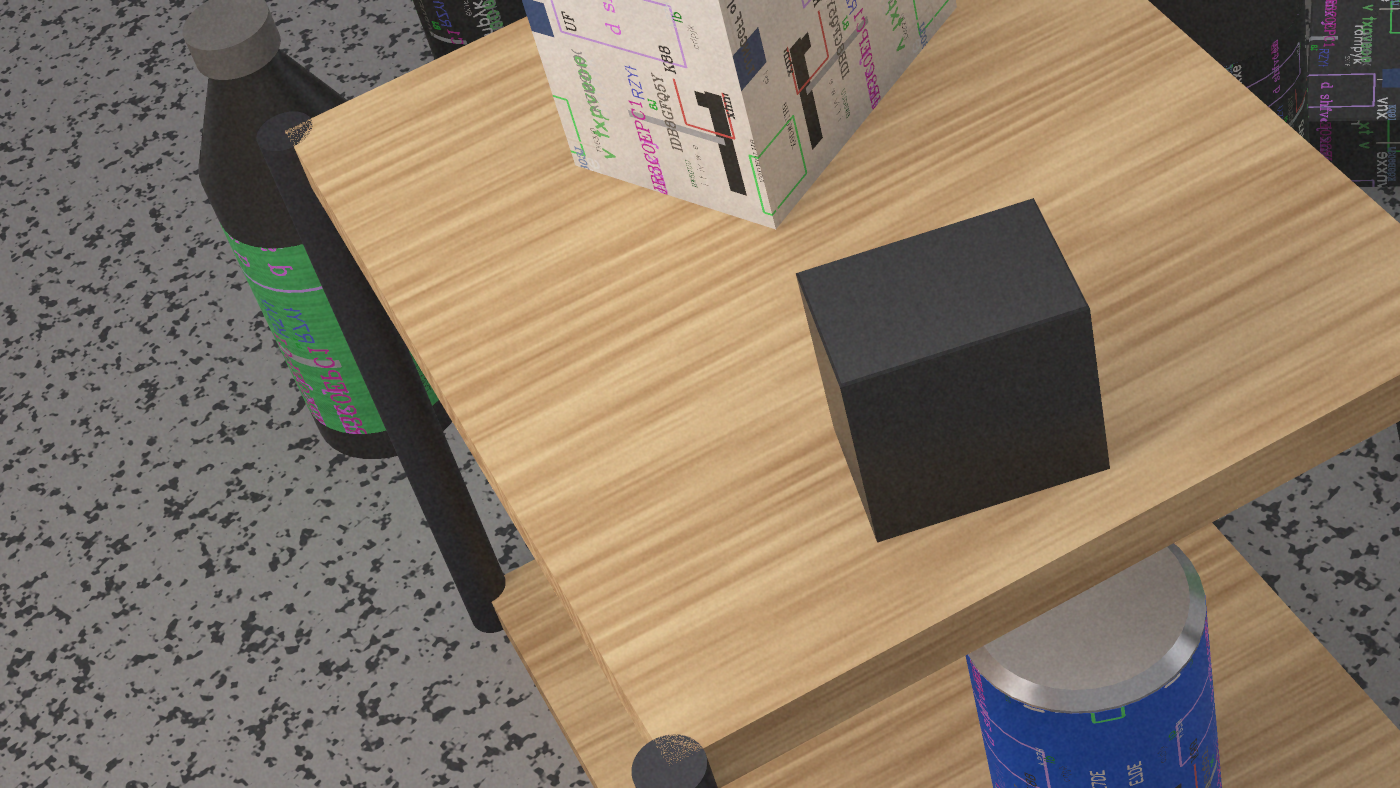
The camera sees the block located at (957, 368) at a depth of 20.9 inches.
Measured from the camera, the closer of the spot at (1138, 716) and the spot at (151, 77) is the spot at (1138, 716).
Ranking the spot at (951, 247) and the spot at (1330, 149) by depth, the farther comes out as the spot at (1330, 149).
Checking the spot at (615, 301) against the spot at (50, 186), the one with less depth is the spot at (615, 301).
Judging by eye, the spot at (922, 70) is 26.5 inches from the camera.
The Euclidean distance from the spot at (951, 247) to the block located at (957, 368) measures 1.2 inches.
